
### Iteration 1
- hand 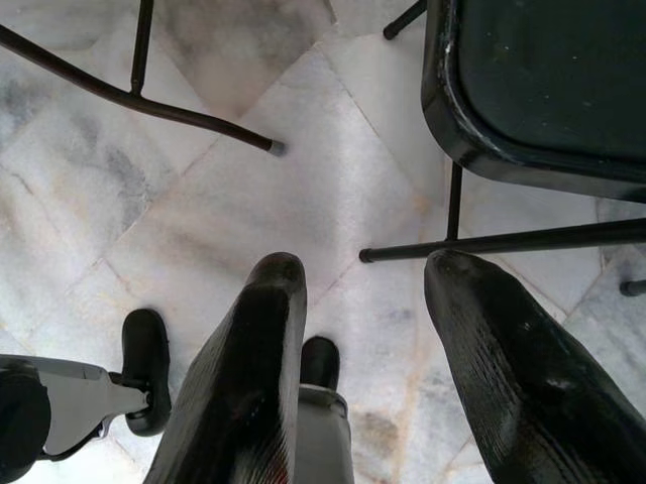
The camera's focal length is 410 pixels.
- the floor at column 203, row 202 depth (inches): 27

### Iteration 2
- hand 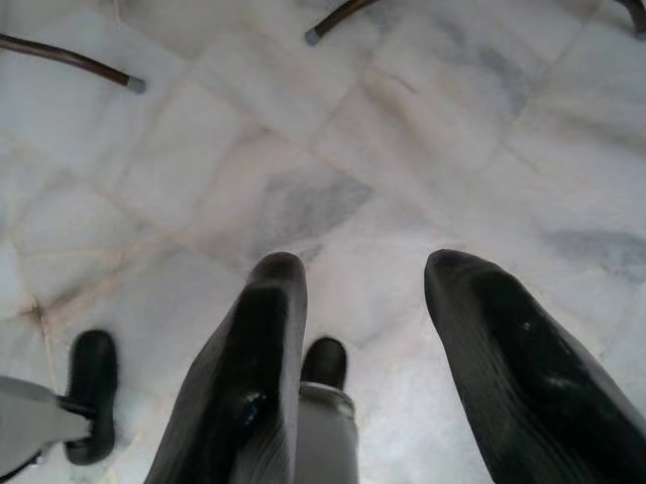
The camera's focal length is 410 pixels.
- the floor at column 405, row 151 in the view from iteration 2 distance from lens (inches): 29
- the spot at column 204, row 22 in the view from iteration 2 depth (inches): 32

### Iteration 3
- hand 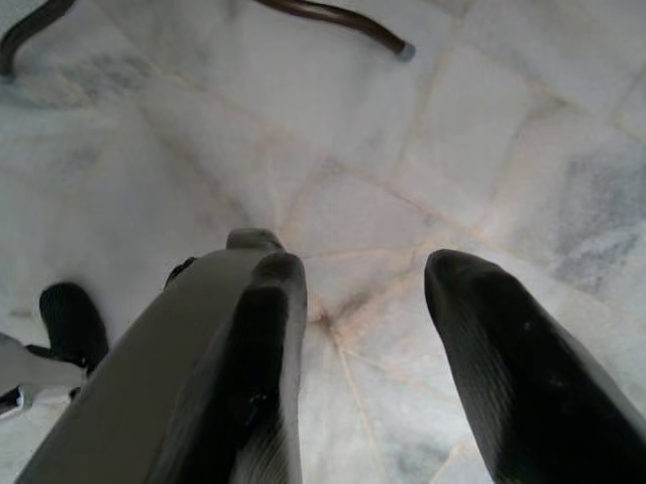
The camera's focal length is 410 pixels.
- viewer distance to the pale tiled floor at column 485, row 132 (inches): 25
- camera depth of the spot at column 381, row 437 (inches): 24
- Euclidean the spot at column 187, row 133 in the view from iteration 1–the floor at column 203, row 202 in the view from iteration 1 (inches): 5
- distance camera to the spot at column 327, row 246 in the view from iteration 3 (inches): 24
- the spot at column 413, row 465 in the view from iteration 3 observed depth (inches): 23
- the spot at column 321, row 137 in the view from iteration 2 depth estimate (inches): 29
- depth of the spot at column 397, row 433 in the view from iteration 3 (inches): 24
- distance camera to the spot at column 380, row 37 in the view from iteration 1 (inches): 29
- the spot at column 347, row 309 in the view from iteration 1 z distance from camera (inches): 26
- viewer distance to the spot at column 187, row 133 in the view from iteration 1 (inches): 28
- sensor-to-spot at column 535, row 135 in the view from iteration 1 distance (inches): 10
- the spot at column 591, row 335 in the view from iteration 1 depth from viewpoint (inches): 26
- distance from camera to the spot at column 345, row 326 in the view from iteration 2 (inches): 26
